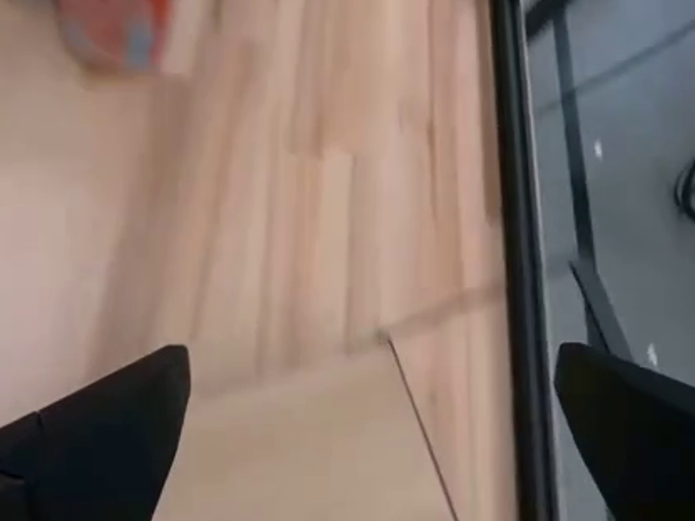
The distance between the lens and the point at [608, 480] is 91 mm.
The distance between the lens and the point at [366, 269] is 370 mm.
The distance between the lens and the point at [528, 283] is 408 mm.
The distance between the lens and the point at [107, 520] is 74 mm.
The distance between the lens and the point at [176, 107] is 348 mm.
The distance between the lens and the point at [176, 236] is 321 mm.
